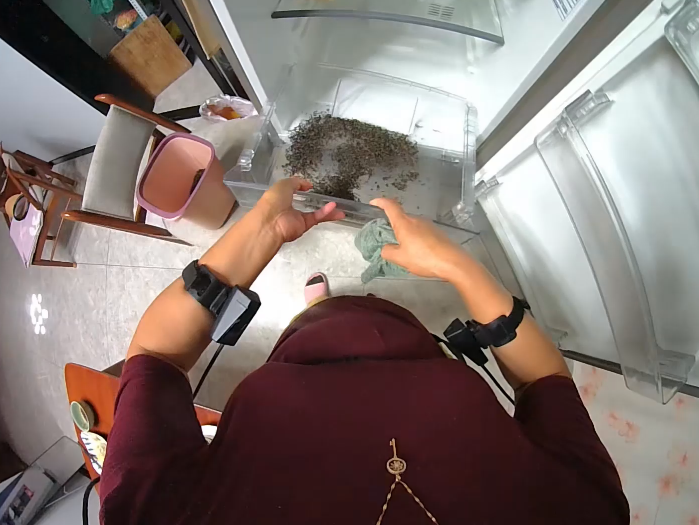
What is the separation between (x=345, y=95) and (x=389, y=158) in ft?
0.71

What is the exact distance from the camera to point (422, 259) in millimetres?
350

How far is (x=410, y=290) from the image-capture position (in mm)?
1406

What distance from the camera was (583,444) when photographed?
7.15 inches

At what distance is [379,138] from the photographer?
61.0 cm

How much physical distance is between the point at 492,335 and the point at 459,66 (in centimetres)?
66.5

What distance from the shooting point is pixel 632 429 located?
738mm

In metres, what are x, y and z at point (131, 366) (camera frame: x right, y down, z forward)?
(-0.242, 0.110, 0.259)

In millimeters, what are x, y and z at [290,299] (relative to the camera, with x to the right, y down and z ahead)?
(-272, 169, 1391)

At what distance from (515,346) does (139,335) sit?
454 millimetres

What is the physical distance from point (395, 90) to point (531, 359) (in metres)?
0.61

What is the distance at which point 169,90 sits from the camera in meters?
1.61

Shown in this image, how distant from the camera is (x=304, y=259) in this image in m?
1.42

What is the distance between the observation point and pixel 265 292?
137.9 cm

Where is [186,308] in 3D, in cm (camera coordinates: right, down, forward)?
(-18.5, 5.0, 30.8)

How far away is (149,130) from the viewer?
2.844 ft

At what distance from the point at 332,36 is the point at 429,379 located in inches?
33.47
